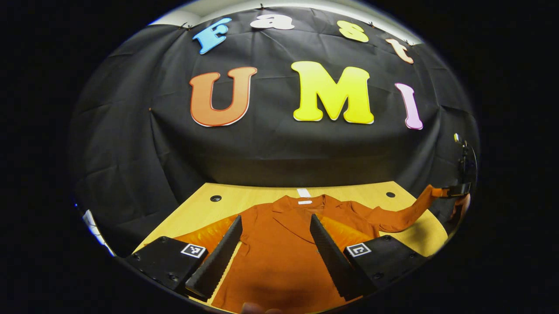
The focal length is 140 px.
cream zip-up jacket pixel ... No cream zip-up jacket in this image
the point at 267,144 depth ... 55.4 cm
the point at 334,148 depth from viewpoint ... 54.6 cm
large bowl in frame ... Nope
